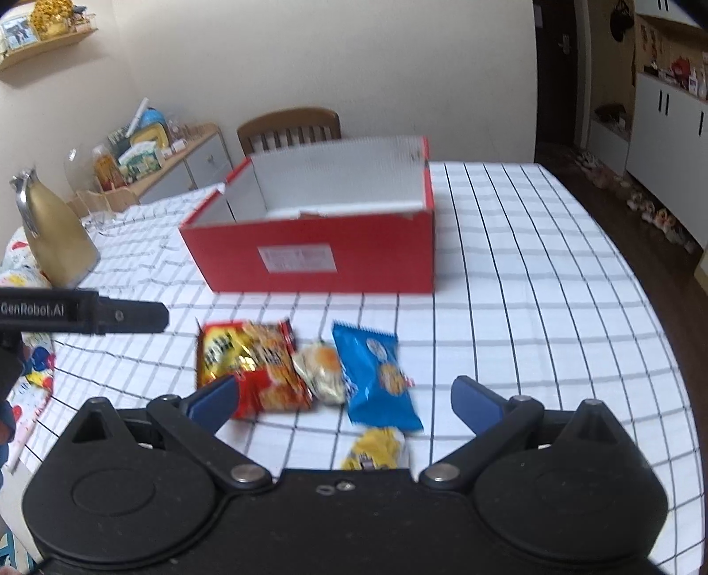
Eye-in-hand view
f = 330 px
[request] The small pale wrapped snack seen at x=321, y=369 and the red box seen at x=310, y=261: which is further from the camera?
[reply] the red box
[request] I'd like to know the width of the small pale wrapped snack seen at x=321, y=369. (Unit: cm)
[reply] 3.2cm
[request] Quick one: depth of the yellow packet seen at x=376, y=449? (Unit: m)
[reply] 0.207m
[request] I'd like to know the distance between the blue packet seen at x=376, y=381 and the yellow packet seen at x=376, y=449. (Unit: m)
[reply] 0.052m
